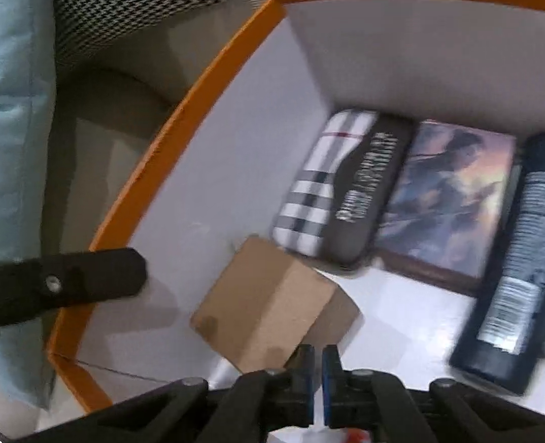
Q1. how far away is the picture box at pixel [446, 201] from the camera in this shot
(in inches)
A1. ~6.7 in.

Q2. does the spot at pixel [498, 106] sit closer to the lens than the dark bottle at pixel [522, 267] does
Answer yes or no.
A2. No.

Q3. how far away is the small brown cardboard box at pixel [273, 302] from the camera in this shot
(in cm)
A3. ~16.7 cm.

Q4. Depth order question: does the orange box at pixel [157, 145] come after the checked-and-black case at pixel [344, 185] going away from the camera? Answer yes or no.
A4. No.

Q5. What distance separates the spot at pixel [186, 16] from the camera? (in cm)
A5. ~28.3 cm.

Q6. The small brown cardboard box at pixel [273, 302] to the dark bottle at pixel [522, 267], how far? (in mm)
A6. ~111 mm.

